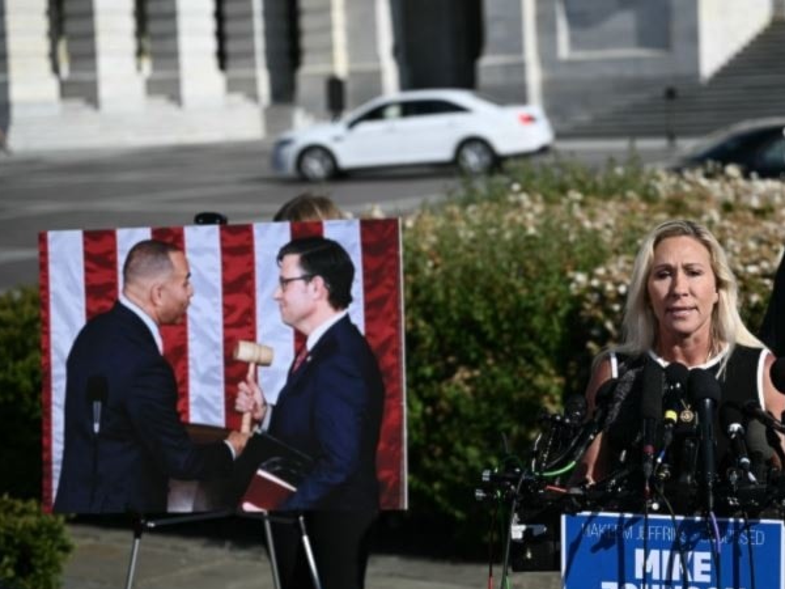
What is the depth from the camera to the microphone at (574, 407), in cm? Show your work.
Opposite edges: (576, 394), (576, 424)
True size across the view ≈ 7.7 cm
Size in pixels = 424 − 394 = 30 px
Focal length ≈ 3540 px
Depth = focal length × true size / size in pixels = 3540 × 7.7 / 30 = 908.6 cm
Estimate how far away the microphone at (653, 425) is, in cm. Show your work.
Opposite edges: (657, 362), (646, 490)
True size across the view ≈ 32.8 cm
Size in pixels = √((657 − 646)² + (490 − 362)²) = 128 px
Depth = focal length × true size / size in pixels = 3540 × 32.8 / 128 = 907.1 cm
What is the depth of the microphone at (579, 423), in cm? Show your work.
Opposite edges: (617, 378), (546, 478)
True size across the view ≈ 32.0 cm
Size in pixels = √((617 − 546)² + (478 − 378)²) = 123 px
Depth = focal length × true size / size in pixels = 3540 × 32.0 / 123 = 921.0 cm
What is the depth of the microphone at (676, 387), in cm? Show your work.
Opposite edges: (681, 364), (676, 411)
True size across the view ≈ 12.7 cm
Size in pixels = √((681 − 676)² + (411 − 364)²) = 47 px
Depth = focal length × true size / size in pixels = 3540 × 12.7 / 47 = 956.6 cm
